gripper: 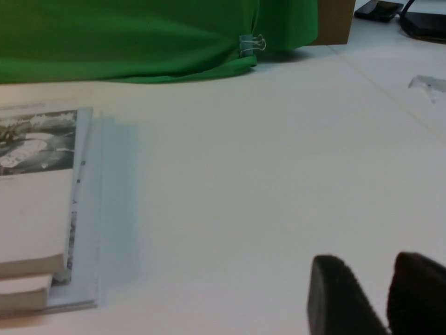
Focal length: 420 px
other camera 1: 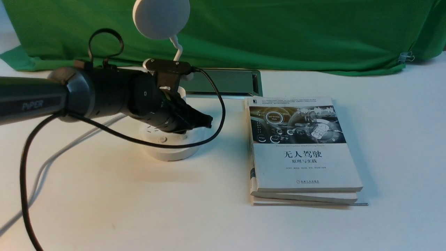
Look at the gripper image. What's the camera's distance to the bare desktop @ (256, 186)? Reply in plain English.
Around 341 mm.
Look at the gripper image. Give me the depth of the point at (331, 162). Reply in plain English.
Somewhere near 370 mm.
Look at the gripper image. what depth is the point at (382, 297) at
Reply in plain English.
Its depth is about 246 mm.
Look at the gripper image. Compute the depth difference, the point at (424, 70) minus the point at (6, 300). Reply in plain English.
About 455 mm further away.
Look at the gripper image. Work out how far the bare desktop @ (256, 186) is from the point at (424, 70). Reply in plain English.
I'd say 338 mm.
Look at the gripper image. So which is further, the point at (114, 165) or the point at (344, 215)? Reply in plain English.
I think the point at (114, 165).
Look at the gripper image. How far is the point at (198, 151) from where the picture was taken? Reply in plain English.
388 mm from the camera.
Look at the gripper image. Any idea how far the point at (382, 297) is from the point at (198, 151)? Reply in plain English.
Best guess: 204 mm.
